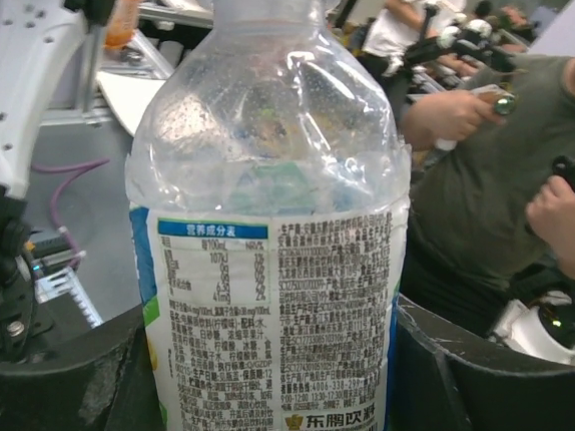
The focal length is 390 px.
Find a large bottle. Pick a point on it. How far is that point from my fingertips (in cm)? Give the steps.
Where the fingertips would meet: at (278, 283), depth ≈ 14.9 cm
Large bottle: at (269, 162), depth ≈ 7.5 cm
Ahead = object depth - fingertip depth = 7.5 - 14.9 = -7.4 cm
Right of the fingertips ≈ -0.1 cm
Down from the fingertips ≈ -3.2 cm
Straight-line distance = √(ahead² + right² + down²) = √((-7.4)² + (-0.1)² + (-3.2)²) = 8.1 cm
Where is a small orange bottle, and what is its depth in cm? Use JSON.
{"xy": [124, 18], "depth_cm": 84.8}
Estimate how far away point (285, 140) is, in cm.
7.6
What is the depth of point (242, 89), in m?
0.081
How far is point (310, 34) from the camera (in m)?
0.086
